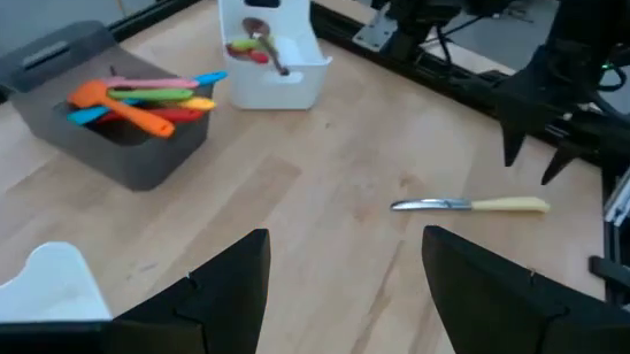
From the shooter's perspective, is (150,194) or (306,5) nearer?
(150,194)

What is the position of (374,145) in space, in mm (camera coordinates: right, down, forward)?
(81, -44, 514)

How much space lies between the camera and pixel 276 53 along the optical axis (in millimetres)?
459

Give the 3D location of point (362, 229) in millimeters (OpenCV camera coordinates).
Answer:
(54, 59, 423)

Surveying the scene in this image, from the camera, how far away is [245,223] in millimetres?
399

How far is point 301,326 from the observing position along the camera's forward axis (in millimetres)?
342

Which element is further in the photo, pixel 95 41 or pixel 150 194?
pixel 95 41

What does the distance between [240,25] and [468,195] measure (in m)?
0.423

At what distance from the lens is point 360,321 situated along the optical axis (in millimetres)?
356

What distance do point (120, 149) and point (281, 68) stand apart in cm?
19.2

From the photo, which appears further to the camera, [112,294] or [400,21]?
[400,21]

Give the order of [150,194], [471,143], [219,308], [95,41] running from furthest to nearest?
[471,143] → [95,41] → [150,194] → [219,308]

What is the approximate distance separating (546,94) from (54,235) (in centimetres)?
48.0

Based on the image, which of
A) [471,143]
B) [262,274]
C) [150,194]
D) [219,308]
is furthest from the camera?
[471,143]

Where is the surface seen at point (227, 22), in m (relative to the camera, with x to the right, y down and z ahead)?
(-0.136, -0.239, 0.569)

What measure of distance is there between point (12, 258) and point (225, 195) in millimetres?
203

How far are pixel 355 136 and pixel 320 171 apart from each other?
8.9 cm

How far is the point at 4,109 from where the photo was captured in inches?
17.02

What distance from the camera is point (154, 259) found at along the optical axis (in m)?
0.356

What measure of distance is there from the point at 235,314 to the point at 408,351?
321 mm

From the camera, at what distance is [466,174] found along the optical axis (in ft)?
1.678

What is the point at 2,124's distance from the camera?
41.9 centimetres

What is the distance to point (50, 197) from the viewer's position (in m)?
0.375
